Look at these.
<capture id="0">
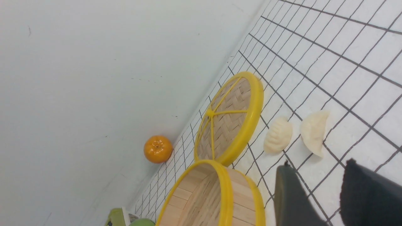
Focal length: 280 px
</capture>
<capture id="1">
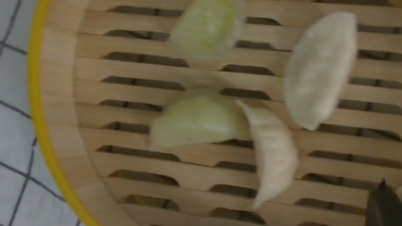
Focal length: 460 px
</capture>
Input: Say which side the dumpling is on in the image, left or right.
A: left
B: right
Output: B
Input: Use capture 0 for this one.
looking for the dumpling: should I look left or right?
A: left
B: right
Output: B
